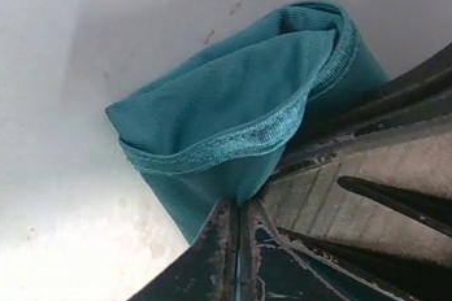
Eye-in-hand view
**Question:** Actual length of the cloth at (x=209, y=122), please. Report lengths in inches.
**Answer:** 2.7 inches.

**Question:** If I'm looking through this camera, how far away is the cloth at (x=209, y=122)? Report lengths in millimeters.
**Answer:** 140 millimeters.

